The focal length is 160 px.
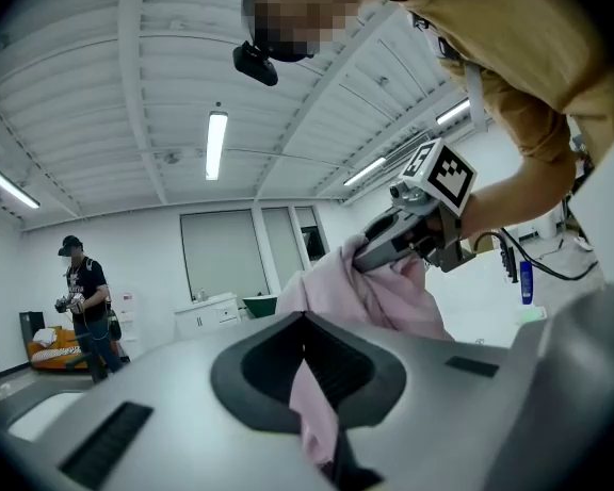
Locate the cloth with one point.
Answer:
(382, 294)

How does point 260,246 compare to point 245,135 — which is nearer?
point 245,135

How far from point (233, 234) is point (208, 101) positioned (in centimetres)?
254.1

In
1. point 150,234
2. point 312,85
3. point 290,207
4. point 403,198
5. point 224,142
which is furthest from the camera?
point 290,207

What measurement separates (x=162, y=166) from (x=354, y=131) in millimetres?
3179

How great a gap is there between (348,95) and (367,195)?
327.5cm

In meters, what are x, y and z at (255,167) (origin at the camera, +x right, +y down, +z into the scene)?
(-0.937, -1.416, 2.633)

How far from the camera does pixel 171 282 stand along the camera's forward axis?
237.6 centimetres

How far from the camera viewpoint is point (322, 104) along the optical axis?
1681 millimetres

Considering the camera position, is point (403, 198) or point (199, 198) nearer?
point (403, 198)

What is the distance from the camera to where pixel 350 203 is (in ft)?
16.638

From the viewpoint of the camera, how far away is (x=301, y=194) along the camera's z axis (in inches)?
160.55

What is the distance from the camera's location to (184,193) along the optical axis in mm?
2552

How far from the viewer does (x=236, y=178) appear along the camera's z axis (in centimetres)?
274.3

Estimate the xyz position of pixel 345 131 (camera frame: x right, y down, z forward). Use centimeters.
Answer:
(67.9, -191.5, 230.2)

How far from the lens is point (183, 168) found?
77.30 inches

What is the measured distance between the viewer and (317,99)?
1422 millimetres

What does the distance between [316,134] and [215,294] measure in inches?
134.46
